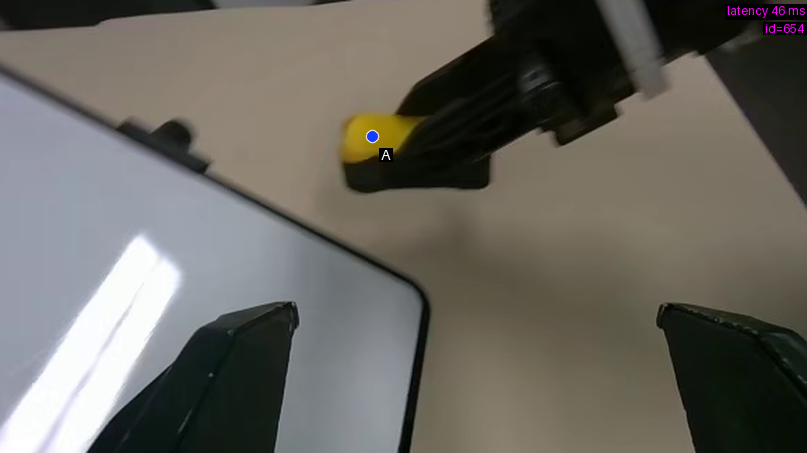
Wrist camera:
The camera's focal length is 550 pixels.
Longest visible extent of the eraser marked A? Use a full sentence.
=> The longest side of the eraser marked A is approximately 2.8 centimeters.
